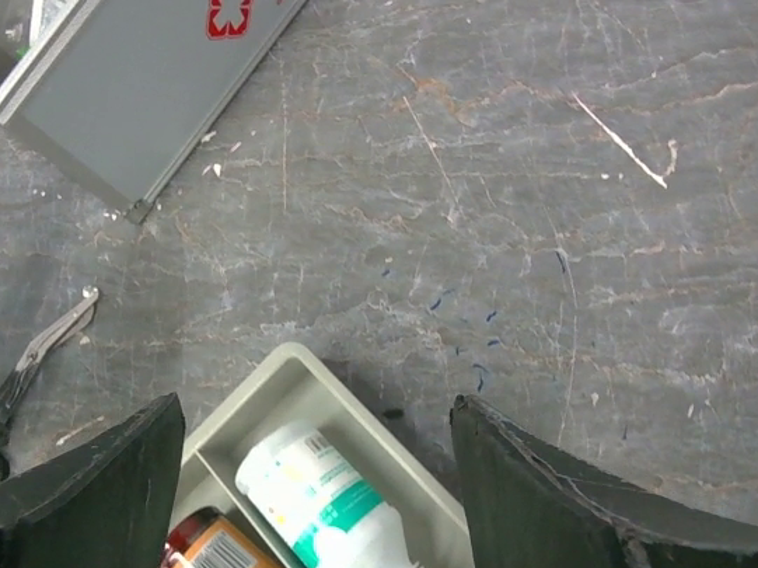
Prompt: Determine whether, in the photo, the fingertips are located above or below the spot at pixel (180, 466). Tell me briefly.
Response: In the photo, the fingertips are above the spot at pixel (180, 466).

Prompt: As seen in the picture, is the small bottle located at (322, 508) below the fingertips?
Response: Yes.

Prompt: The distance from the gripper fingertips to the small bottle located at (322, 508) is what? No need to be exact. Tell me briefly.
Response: 116 mm from the fingertips.

